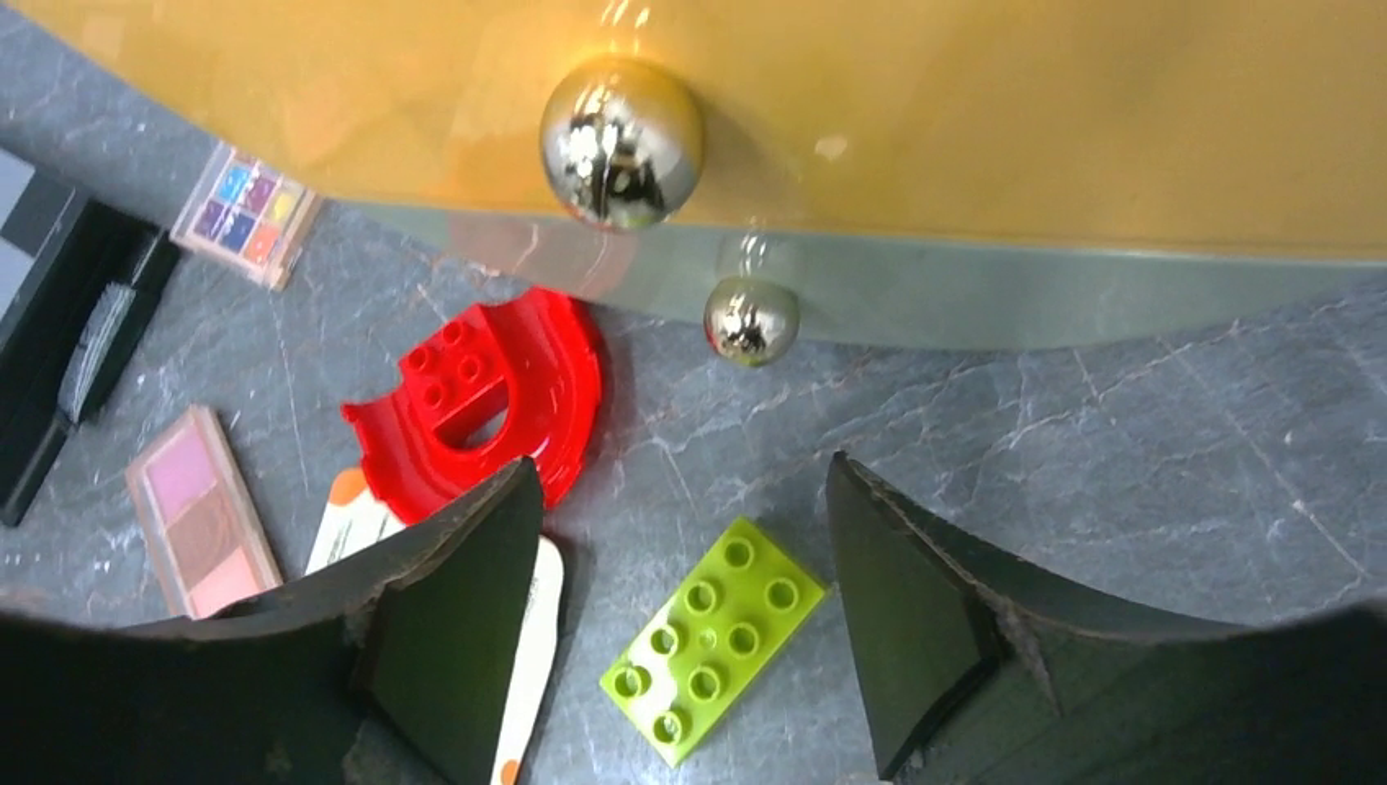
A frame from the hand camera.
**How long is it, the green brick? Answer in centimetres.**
6.2 cm

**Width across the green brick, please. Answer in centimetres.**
3.1 cm

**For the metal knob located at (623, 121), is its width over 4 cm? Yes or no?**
no

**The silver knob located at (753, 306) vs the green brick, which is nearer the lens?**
the silver knob

